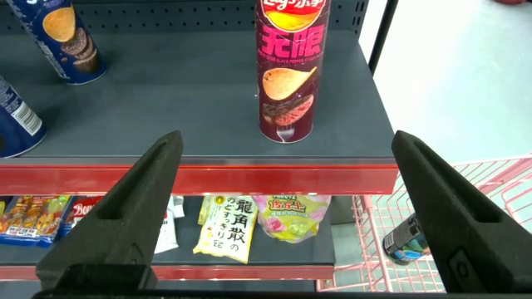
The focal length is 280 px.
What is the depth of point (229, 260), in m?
0.644
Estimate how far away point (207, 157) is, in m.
0.303
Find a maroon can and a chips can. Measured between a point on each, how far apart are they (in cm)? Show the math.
Maroon can: at (293, 20), depth ≈ 20.1 cm
Chips can: at (48, 17), depth ≈ 33.1 cm
Offset in the image plane ≈ 28.9 cm
Depth offset = 33.1 - 20.1 = 13.0 cm
Total distance = √(offset in the image plane² + depth offset²) = √(28.9² + 13.0²) = 31.7 cm
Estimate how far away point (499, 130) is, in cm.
169.6
